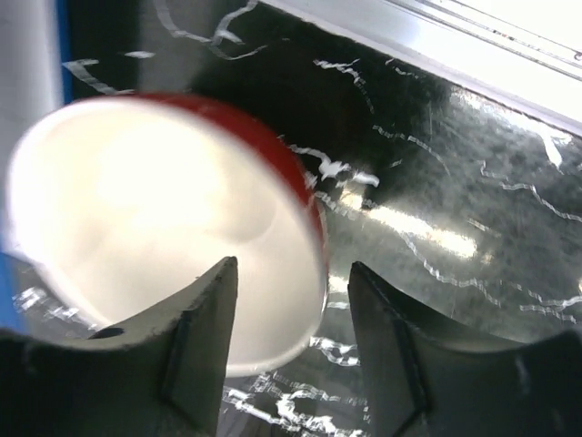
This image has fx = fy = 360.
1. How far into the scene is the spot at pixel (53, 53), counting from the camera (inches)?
6.1 inches
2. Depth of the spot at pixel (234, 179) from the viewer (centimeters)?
16.1 centimeters
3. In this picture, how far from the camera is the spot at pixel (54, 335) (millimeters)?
304 millimeters
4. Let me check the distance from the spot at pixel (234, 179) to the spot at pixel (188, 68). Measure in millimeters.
51 millimeters
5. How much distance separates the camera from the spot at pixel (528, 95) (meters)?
0.126 meters
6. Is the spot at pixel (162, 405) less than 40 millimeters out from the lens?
no
